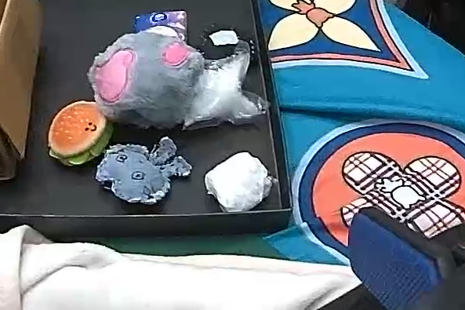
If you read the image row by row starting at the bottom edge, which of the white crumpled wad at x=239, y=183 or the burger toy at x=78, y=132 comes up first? the white crumpled wad
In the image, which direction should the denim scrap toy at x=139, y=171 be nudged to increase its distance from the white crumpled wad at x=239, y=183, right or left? left
